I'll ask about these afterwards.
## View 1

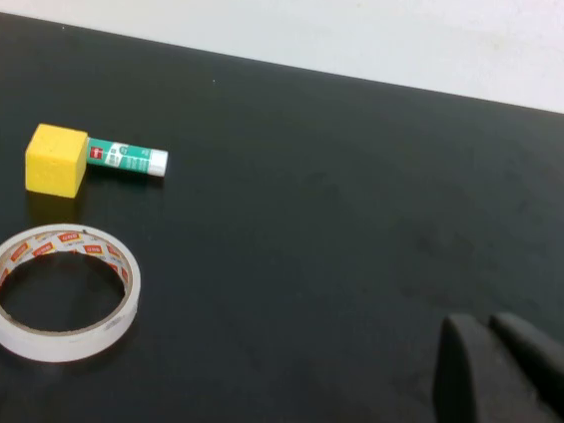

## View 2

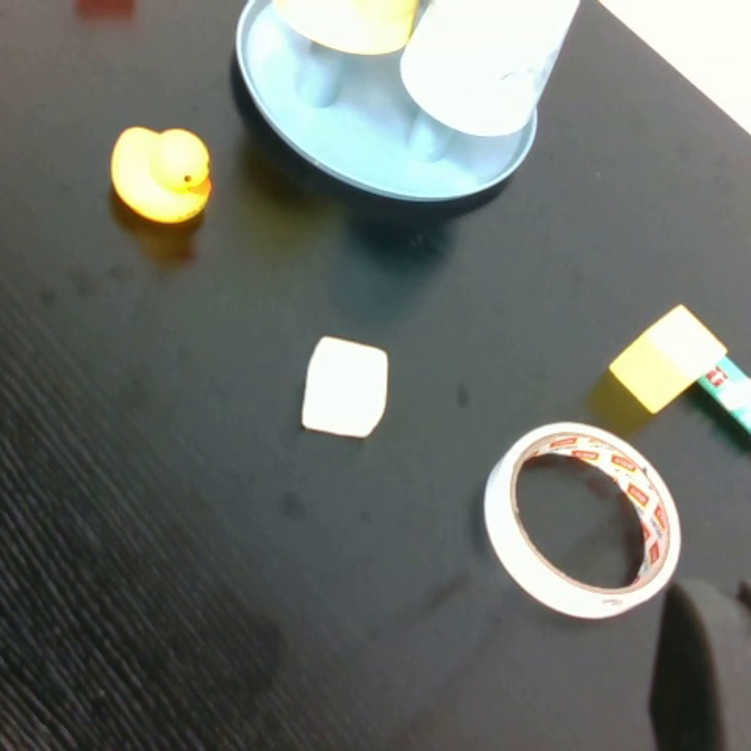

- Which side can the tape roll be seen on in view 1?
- Left.
